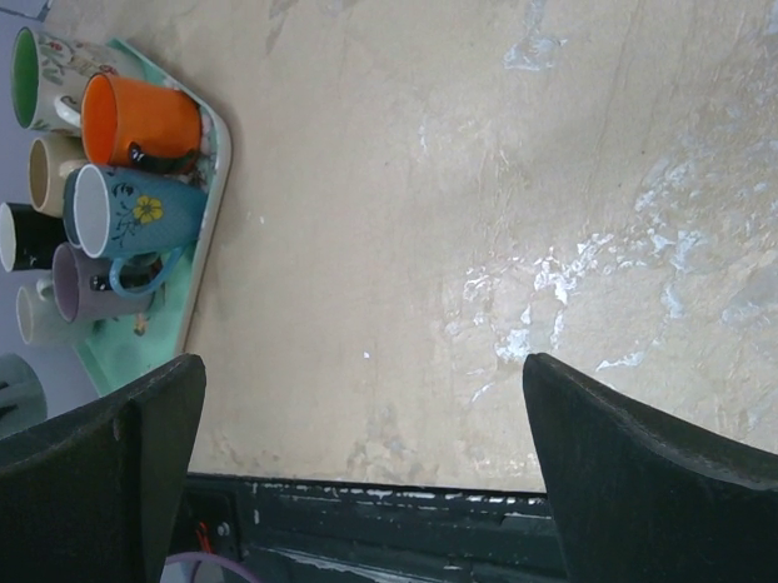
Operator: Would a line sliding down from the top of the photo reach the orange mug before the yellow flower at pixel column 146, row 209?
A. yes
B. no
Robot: A
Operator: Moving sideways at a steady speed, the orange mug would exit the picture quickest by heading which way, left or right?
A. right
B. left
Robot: B
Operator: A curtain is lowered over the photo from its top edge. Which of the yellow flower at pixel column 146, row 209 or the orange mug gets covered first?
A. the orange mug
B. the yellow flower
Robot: A
